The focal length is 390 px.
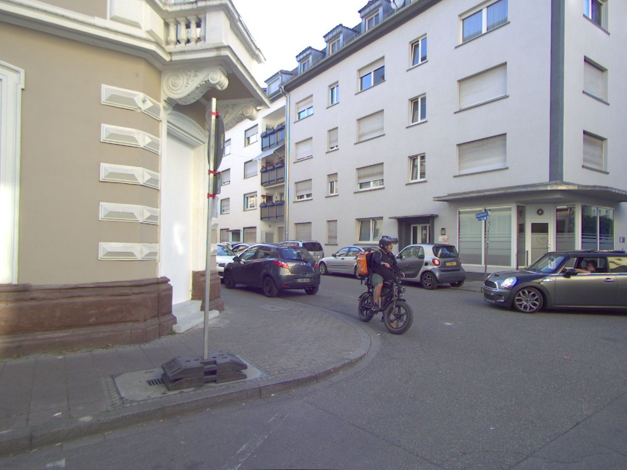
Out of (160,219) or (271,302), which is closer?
(160,219)

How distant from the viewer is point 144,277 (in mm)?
5842

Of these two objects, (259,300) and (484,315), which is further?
(259,300)

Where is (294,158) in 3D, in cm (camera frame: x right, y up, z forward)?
(-143, 527, 2770)

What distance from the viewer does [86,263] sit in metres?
5.24

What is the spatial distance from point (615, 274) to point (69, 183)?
10615mm

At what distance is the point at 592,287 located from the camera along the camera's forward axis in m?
8.71

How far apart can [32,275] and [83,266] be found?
59 cm

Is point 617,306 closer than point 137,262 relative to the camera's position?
No

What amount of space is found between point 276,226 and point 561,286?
25.1 meters

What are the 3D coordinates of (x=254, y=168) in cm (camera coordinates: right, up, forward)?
(-496, 541, 3239)

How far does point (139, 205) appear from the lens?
5652 mm

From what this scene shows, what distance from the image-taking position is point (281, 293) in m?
10.9

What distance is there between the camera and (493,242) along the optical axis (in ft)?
51.5

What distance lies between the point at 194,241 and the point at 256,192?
24.6 metres

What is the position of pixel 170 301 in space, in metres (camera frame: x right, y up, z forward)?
(-2.65, -1.18, 7.05)

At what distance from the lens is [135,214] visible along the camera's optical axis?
222 inches

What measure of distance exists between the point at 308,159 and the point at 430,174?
1006 cm

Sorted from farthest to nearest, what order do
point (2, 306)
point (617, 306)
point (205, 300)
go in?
point (617, 306)
point (205, 300)
point (2, 306)

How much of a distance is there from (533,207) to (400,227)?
19.3 feet

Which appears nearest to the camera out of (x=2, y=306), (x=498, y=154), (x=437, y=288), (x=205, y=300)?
(x=2, y=306)

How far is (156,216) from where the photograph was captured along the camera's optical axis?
609 cm

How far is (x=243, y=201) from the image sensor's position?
112ft
